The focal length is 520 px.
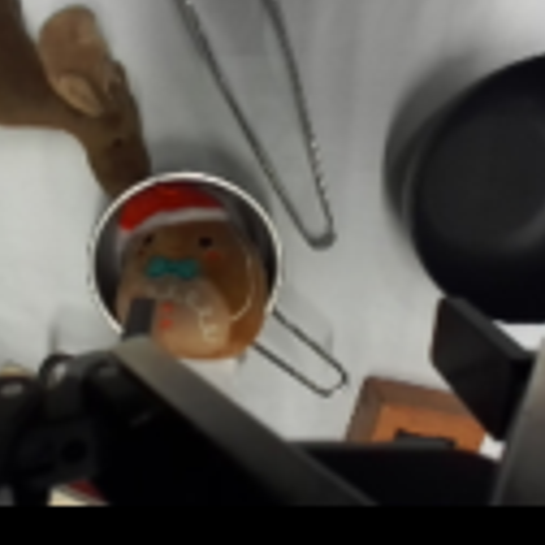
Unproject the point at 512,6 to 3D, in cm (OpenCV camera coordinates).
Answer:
(16.2, -18.3, 37.6)

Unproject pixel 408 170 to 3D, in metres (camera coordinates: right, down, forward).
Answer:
(0.088, -0.068, 0.359)

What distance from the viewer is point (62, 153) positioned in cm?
35.9

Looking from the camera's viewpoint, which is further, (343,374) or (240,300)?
(343,374)

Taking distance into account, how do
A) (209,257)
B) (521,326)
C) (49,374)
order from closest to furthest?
(209,257) < (49,374) < (521,326)

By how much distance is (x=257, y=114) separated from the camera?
0.373 m

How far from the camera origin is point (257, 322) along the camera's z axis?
34.5cm

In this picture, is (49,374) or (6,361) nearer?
(49,374)

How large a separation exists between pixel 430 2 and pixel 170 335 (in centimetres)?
28.4

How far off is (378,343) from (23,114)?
0.321 m

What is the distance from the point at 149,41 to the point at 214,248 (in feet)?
0.507

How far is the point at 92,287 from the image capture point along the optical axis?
1.133 ft

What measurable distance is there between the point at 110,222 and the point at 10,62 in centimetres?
11.6

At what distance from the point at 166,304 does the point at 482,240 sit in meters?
0.253

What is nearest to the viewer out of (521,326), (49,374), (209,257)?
(209,257)

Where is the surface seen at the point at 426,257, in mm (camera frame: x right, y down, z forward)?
(107, -12, 394)

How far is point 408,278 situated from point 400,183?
0.077m

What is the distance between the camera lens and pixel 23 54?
11.65 inches

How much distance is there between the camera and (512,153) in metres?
0.407

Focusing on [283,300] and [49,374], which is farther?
[283,300]

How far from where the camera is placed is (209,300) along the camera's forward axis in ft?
1.014

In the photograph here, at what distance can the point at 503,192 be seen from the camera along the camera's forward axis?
0.416 meters

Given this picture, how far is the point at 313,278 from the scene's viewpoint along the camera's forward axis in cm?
42.3
